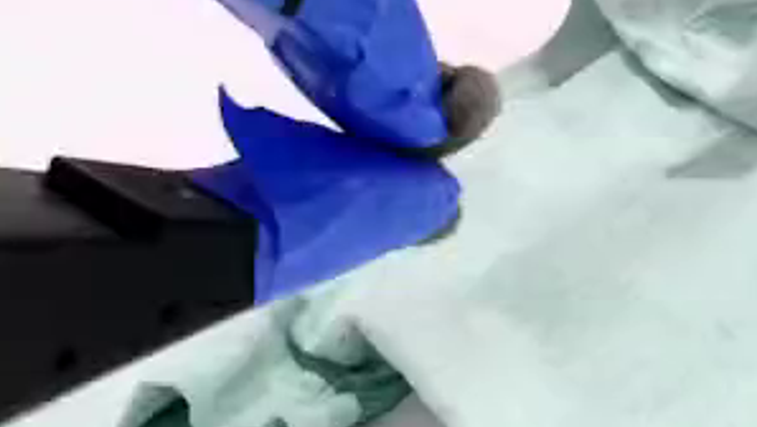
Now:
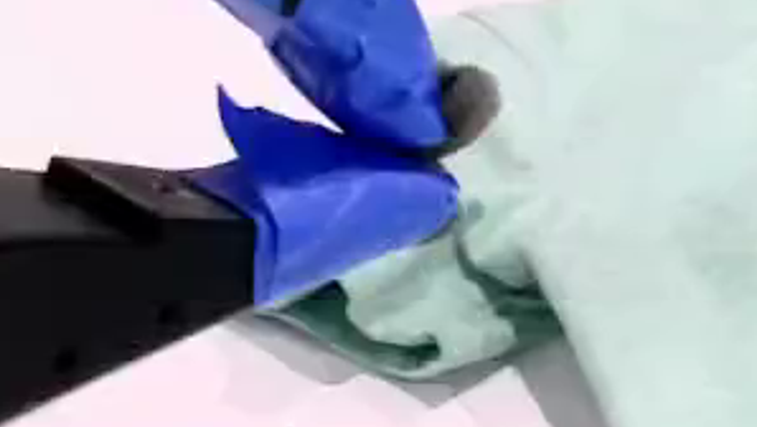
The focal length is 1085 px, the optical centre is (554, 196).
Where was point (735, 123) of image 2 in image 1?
[526, 193]
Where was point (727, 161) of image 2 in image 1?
[526, 222]
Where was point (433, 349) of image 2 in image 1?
out of view
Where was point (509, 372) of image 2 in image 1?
out of view
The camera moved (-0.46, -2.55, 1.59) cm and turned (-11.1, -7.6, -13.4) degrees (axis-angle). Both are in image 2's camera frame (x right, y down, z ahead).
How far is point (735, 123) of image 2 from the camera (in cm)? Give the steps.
Match in image 1: (526, 193)
Lens distortion: too large to triangulate
Estimated depth: about 19.6 cm
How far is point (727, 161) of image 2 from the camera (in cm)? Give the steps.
Match in image 1: (526, 222)
Lens distortion: small
With the camera's turn undone = (526, 222) rotated by (11.1, 7.6, 13.4) degrees = (690, 21)
Shift in y = 21 - 161 = -140 px
Pixels from centre = 21 - 196 = -175 px
Depth = (focal length * move down - pixels from centre * move ahead) / shift = (1085 * (-2.55) - (-175) * 1.59) / (-140) = (-2766.75 - (-278.25)) / (-140) = -2488.5 / (-140) = 17.8 cm
